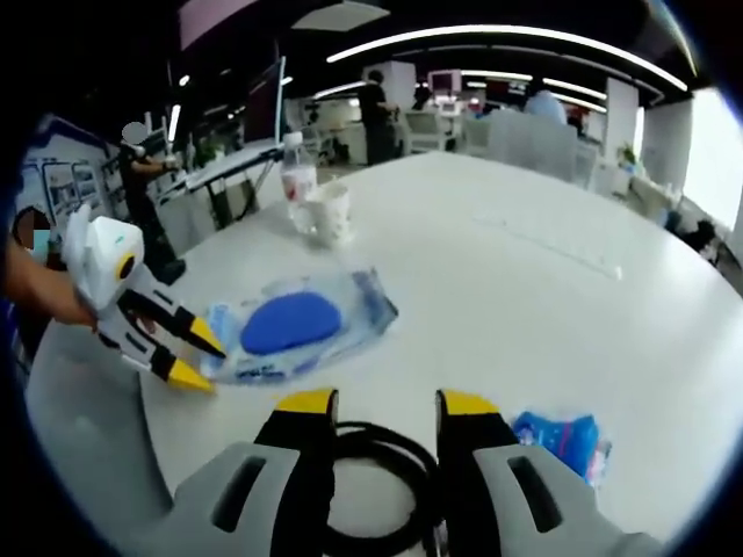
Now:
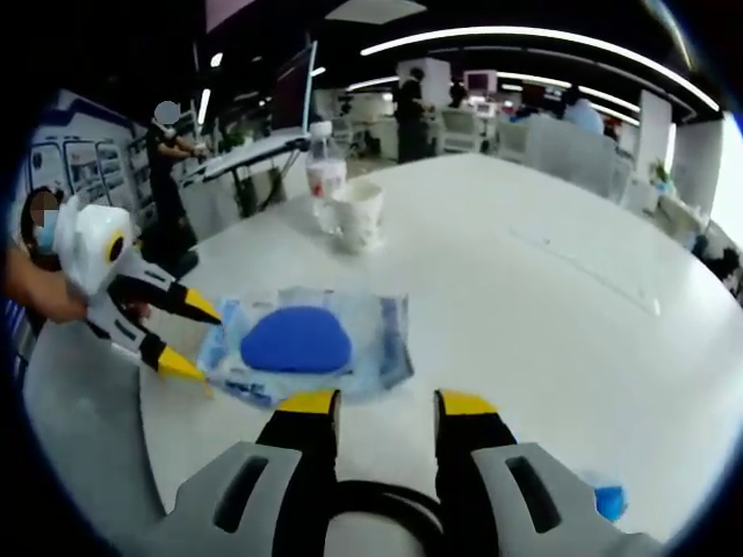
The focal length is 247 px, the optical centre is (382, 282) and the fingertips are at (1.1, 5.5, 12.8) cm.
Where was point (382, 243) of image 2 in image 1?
[353, 236]
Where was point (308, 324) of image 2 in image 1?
[298, 306]
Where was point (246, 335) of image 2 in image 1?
[244, 327]
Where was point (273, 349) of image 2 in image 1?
[271, 332]
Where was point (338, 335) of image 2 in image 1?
[327, 308]
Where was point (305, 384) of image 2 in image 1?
[304, 355]
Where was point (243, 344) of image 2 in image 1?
[242, 335]
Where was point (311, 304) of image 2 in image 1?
[296, 291]
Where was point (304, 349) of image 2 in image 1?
[297, 327]
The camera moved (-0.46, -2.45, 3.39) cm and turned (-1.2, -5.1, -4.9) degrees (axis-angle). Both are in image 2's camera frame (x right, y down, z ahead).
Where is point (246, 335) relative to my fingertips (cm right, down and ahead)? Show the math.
Same point in image 1: (244, 327)
Lens distortion: too large to triangulate
Depth by eye ~ 22.3 cm
Right of the camera ~ -14.0 cm
Down from the camera ~ 5.5 cm
Offset = (right, down, depth) - fingertips = (-14.0, 5.5, 22.3) - (1.1, 5.5, 12.8) = (-15.1, 0.0, 9.5) cm
If I closed now, would that point be between the fingertips? no
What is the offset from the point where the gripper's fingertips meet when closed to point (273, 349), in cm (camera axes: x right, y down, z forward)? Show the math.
Same point in image 1: (271, 332)
Lens distortion: too large to triangulate
Depth by eye ~ 20.7 cm
Right of the camera ~ -10.1 cm
Down from the camera ~ 6.2 cm
Offset = (right, down, depth) - fingertips = (-10.1, 6.2, 20.7) - (1.1, 5.5, 12.8) = (-11.2, 0.7, 7.9) cm
If I closed now, would that point be between the fingertips? no
